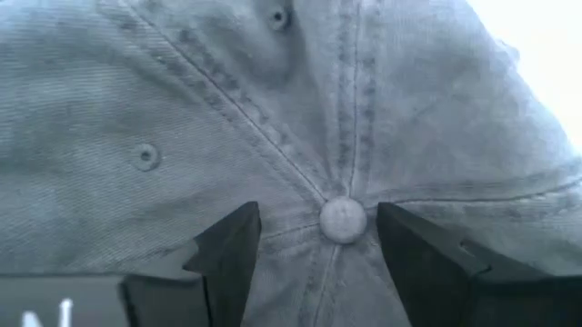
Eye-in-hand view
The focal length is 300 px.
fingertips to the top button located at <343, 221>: 0.008 meters.
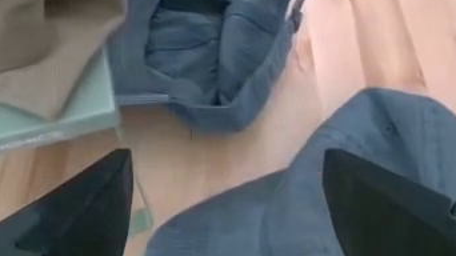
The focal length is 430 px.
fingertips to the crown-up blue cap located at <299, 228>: 0.160 meters.
